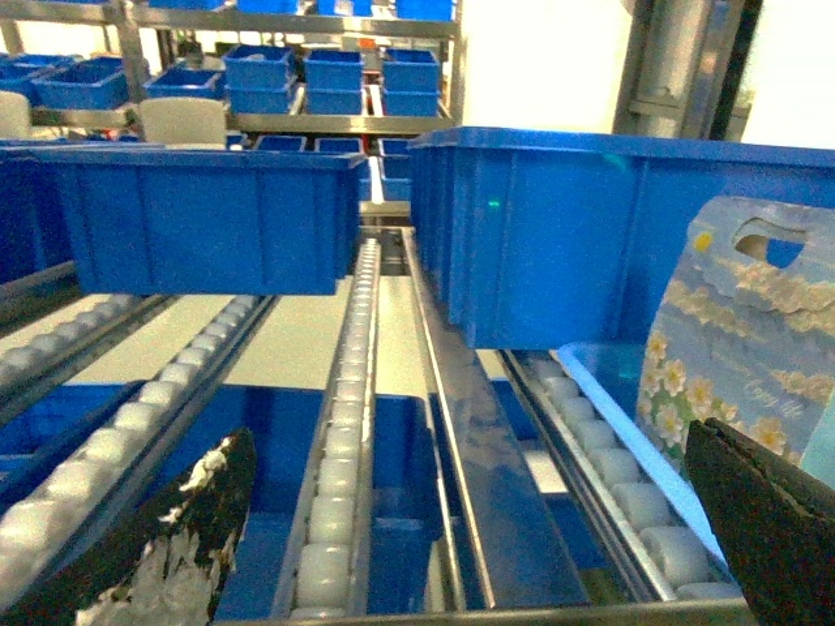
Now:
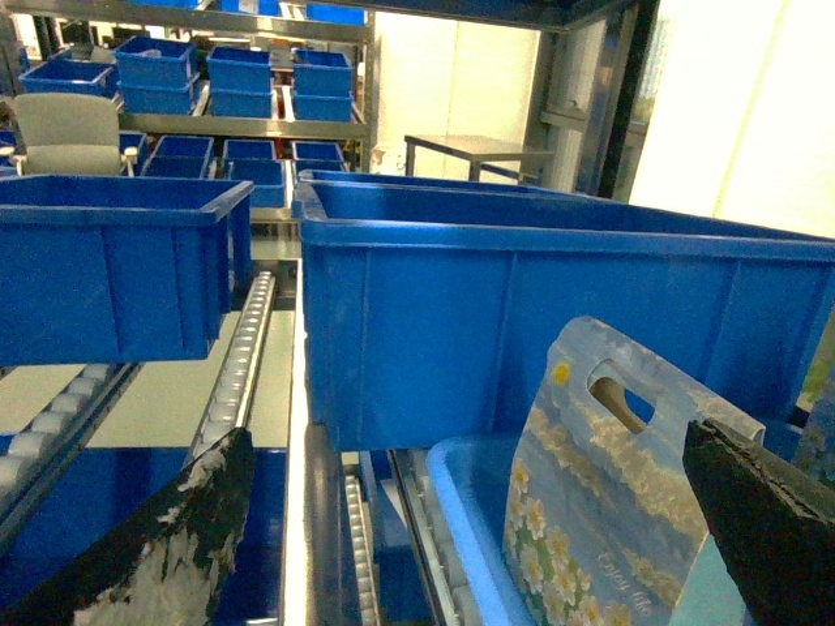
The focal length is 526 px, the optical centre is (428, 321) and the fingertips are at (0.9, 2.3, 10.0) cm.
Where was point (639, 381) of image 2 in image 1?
[787, 227]
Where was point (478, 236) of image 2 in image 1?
[612, 142]
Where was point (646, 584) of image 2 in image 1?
[797, 393]
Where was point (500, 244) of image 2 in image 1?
[633, 150]
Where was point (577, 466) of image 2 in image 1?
[720, 317]
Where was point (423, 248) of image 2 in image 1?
[562, 152]
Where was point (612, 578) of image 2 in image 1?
[760, 399]
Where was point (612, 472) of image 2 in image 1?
[760, 305]
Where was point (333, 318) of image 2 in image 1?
[478, 220]
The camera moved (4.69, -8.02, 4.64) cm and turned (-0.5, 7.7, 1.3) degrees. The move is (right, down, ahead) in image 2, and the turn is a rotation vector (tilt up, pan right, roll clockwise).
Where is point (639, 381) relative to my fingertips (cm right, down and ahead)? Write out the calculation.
Match in image 1: (787, 227)
Lens distortion: small
Without the rotation = (787, 227) rotated by (0.5, -7.7, -1.3) degrees = (690, 223)
Disparity in y = 223 − 381 = -158 px
Pixels from centre = 223 − 321 = -98 px
Depth = (focal length × move down − pixels from centre × move ahead) / disparity = (526 × (-8.02) − (-98) × 4.64) / (-158) = (-4218.52 − (-454.72)) / (-158) = -3763.8 / (-158) = 23.8 cm
Right of the camera ≈ 9.7 cm
Down from the camera ≈ 2.8 cm
From the fingertips = (right, down, depth) − fingertips = (9.7, 2.8, 23.8) − (0.9, 2.3, 10.0) = (8.8, 0.5, 13.8) cm
Between the fingers? no
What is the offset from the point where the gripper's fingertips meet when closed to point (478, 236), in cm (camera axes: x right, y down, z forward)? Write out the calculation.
Match in image 1: (612, 142)
Lens distortion: small
Without the rotation = (612, 142) rotated by (0.5, -7.7, -1.3) degrees = (532, 140)
Disparity in y = 140 − 236 = -96 px
Pixels from centre = 140 − 321 = -181 px
Depth = (focal length × move down − pixels from centre × move ahead) / disparity = (526 × (-8.02) − (-181) × 4.64) / (-96) = (-4218.52 − (-839.84)) / (-96) = -3378.68 / (-96) = 35.2 cm
Right of the camera = (x − centre x) × depth / focal length = (478 − 428) × 35.2 / 526 = 3.3 cm
Down from the camera = (y − centre y) × depth / focal length = (236 − 321) × 35.2 / 526 = -5.7 cm
From the fingertips = (right, down, depth) − fingertips = (3.3, -5.7, 35.2) − (0.9, 2.3, 10.0) = (2.4, -8.0, 25.2) cm
Between the fingers? no
